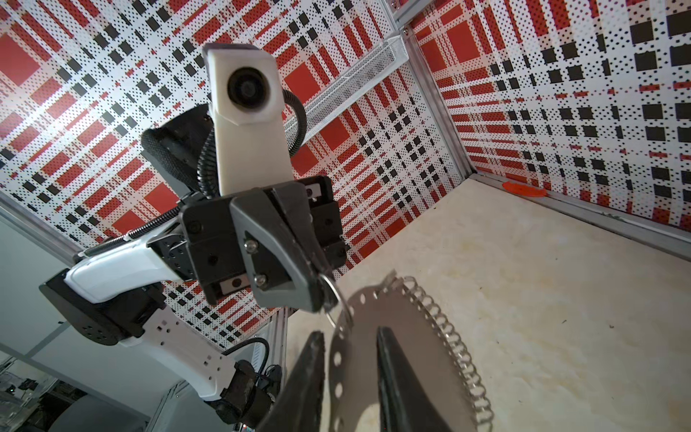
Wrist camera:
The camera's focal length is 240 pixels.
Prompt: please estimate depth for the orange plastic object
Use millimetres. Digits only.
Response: 597

